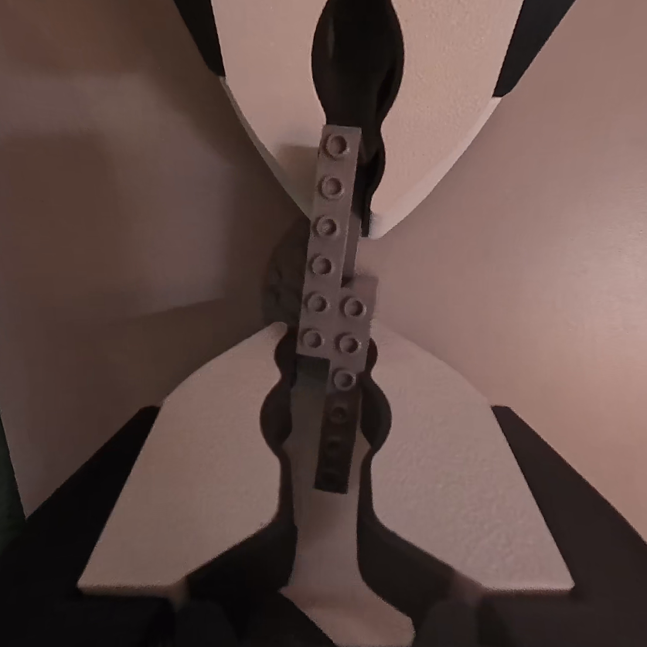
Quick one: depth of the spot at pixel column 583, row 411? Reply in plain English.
Maybe 0.163 metres.
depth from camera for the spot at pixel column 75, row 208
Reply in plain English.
0.173 metres or so.
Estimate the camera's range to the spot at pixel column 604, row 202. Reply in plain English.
Estimated at 0.154 metres.
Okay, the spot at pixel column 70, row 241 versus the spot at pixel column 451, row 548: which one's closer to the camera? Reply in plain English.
The spot at pixel column 451, row 548 is closer to the camera.
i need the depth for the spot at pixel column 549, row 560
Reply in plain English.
Around 0.064 metres.
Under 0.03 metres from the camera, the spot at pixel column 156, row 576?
no
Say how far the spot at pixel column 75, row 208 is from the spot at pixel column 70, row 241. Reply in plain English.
Best guess: 0.012 metres.
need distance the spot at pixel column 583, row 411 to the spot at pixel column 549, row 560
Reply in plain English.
Close to 0.116 metres.
